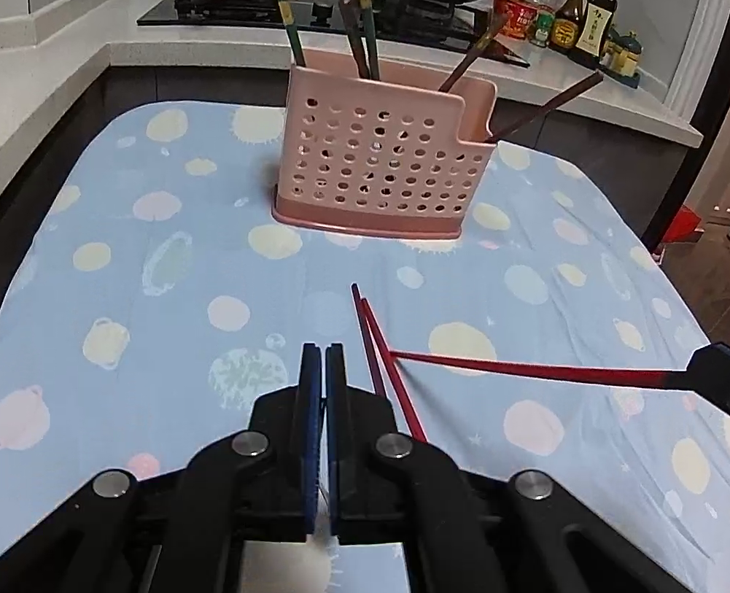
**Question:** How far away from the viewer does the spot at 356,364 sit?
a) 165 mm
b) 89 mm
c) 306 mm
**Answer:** c) 306 mm

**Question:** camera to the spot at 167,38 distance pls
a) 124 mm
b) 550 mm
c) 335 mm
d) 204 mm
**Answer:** b) 550 mm

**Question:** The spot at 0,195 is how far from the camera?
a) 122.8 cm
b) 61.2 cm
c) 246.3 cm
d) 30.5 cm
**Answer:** d) 30.5 cm

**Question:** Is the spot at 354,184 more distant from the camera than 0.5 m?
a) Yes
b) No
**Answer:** b) No

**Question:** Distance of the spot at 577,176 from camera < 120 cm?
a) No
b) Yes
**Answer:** b) Yes

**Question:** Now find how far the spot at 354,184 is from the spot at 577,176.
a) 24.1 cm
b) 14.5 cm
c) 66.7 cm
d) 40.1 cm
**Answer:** d) 40.1 cm

